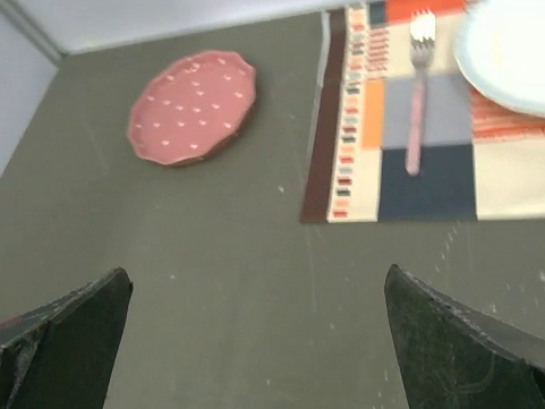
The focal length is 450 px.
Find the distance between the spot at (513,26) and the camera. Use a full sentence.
The range from the camera to the spot at (513,26) is 19 in.
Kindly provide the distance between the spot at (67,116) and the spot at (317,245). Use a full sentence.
distance from the spot at (67,116) to the spot at (317,245) is roughly 21 in
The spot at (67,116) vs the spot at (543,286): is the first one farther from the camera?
yes
